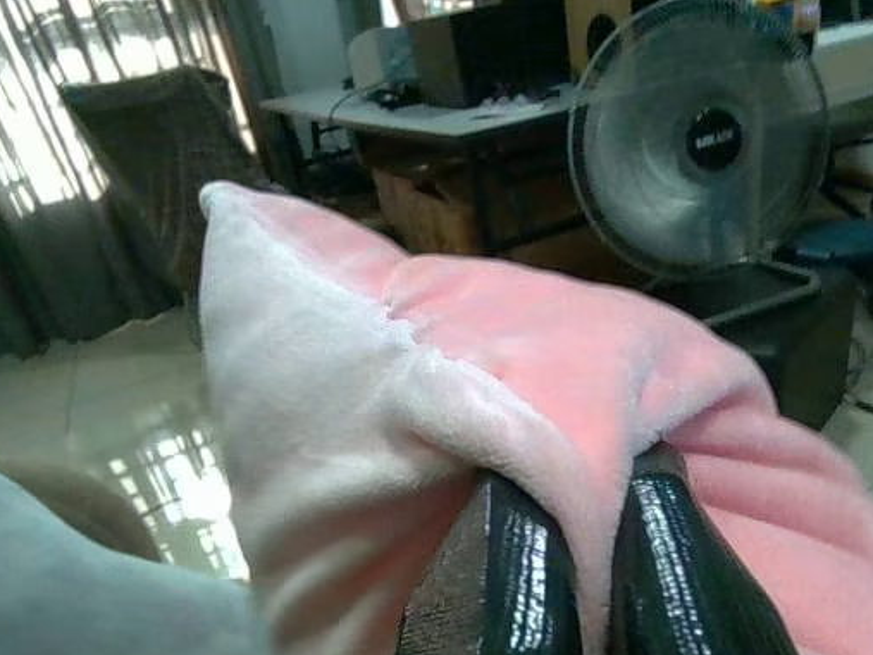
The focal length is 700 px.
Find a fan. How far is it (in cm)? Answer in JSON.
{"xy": [698, 114], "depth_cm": 106.5}
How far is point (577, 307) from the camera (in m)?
0.141
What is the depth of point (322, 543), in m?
0.114
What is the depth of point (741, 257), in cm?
113.0
